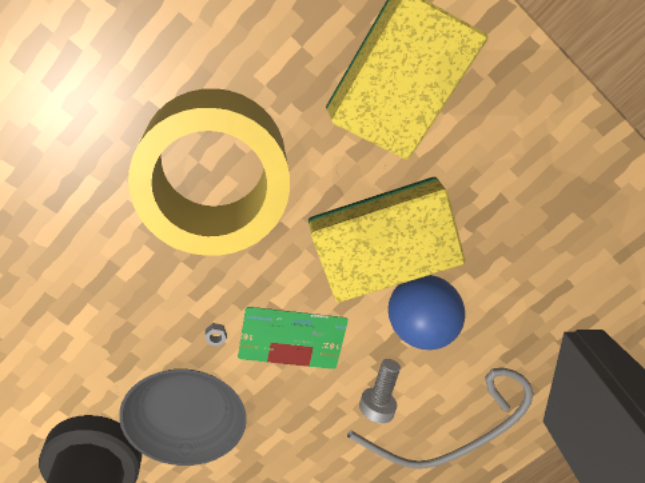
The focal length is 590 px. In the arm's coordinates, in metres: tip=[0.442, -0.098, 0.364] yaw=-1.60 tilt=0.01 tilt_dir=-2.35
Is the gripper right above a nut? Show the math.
Nut: pixel (212, 338)
Spot straight below the gripper: (247, 47)
Error right in the picture ≈ -0.032 m
Error up in the picture ≈ -0.240 m
Picture right, in the arm's axes = (cos(yaw), sin(yaw)) = (cos(-1.60), sin(-1.60)) = (-0.029, -1.000)
Picture up, in the arm's axes = (-sin(yaw), cos(yaw)) = (1.000, -0.029)
Move = error right * picture right + error up * picture up = -0.032 * (-0.029, -1.000) + (-0.240) * (1.000, -0.029) = (-0.239, 0.039) m
Goal = tip + move = (0.442, -0.098) + (-0.239, 0.039) = (0.203, -0.059) m
Distance to move = sqrt((-0.239)^2 + 0.039^2) = 0.242 m
Lined up (within 0.02 m)? 0.242 >= 0.02, so no
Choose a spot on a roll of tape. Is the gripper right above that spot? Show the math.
Roll of tape: pixel (200, 219)
Spot straight below the gripper: (247, 47)
Error right in the picture ≈ -0.036 m
Error up in the picture ≈ -0.118 m
Picture right, in the arm's axes = (cos(yaw), sin(yaw)) = (cos(-1.60), sin(-1.60)) = (-0.029, -1.000)
Picture up, in the arm's axes = (-sin(yaw), cos(yaw)) = (1.000, -0.029)
Move = error right * picture right + error up * picture up = -0.036 * (-0.029, -1.000) + (-0.118) * (1.000, -0.029) = (-0.117, 0.039) m
Goal = tip + move = (0.442, -0.098) + (-0.117, 0.039) = (0.325, -0.059) m
Distance to move = sqrt((-0.117)^2 + 0.039^2) = 0.123 m
Lined up (within 0.02 m)? 0.123 >= 0.02, so no
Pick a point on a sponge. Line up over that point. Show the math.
Sponge: pixel (403, 72)
Spot straight below the gripper: (247, 47)
Error right in the picture ≈ 0.098 m
Error up in the picture ≈ -0.010 m
Picture right, in the arm's axes = (cos(yaw), sin(yaw)) = (cos(-1.60), sin(-1.60)) = (-0.029, -1.000)
Picture up, in the arm's axes = (-sin(yaw), cos(yaw)) = (1.000, -0.029)
Move = error right * picture right + error up * picture up = 0.098 * (-0.029, -1.000) + (-0.010) * (1.000, -0.029) = (-0.013, -0.098) m
Goal = tip + move = (0.442, -0.098) + (-0.013, -0.098) = (0.429, -0.196) m
Distance to move = sqrt((-0.013)^2 + (-0.098)^2) = 0.099 m
Lined up to begin with (within 0.02 m)? 0.099 >= 0.02, so no
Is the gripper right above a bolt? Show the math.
Bolt: pixel (381, 394)
Spot straight below the gripper: (247, 47)
Error right in the picture ≈ 0.108 m
Error up in the picture ≈ -0.285 m
Picture right, in the arm's axes = (cos(yaw), sin(yaw)) = (cos(-1.60), sin(-1.60)) = (-0.029, -1.000)
Picture up, in the arm's axes = (-sin(yaw), cos(yaw)) = (1.000, -0.029)
Move = error right * picture right + error up * picture up = 0.108 * (-0.029, -1.000) + (-0.285) * (1.000, -0.029) = (-0.288, -0.100) m
Goal = tip + move = (0.442, -0.098) + (-0.288, -0.100) = (0.154, -0.198) m
Distance to move = sqrt((-0.288)^2 + (-0.100)^2) = 0.305 m
Lined up (within 0.02 m)? 0.305 >= 0.02, so no
